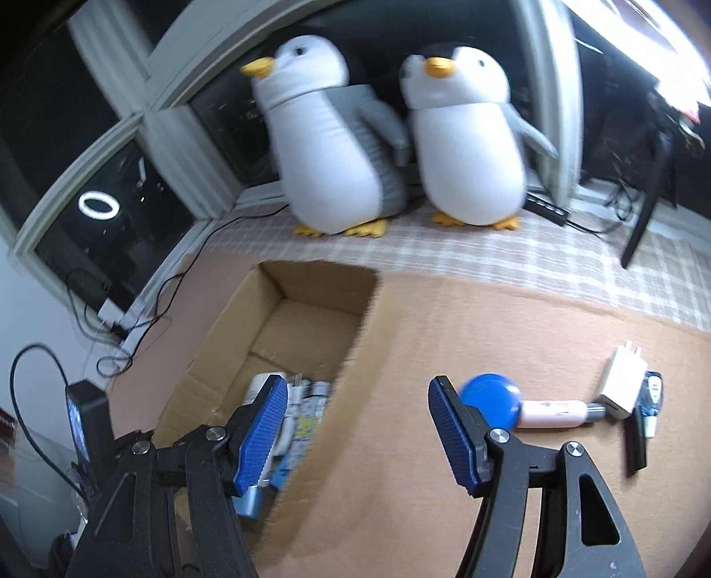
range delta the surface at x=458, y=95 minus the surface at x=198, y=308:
-234 millimeters
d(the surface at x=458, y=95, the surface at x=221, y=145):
573 millimeters
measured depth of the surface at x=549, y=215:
264 millimeters
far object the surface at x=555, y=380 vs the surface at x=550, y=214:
The surface at x=550, y=214
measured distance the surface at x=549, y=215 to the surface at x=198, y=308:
544 millimeters
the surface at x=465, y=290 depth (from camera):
256 millimeters
